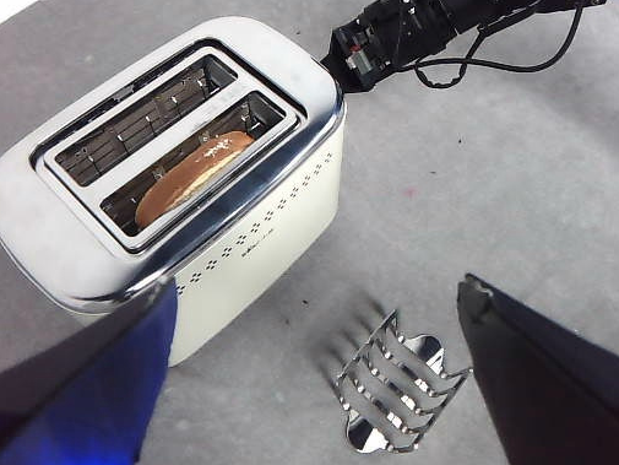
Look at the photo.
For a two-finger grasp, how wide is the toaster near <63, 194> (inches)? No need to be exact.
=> Around 10 inches.
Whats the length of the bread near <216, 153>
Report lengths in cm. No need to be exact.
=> Around 10 centimetres.
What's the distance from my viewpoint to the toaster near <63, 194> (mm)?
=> Around 372 millimetres.
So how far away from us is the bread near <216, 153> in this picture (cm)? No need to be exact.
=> Around 39 centimetres.
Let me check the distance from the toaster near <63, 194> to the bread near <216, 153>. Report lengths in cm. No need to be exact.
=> Around 10 centimetres.
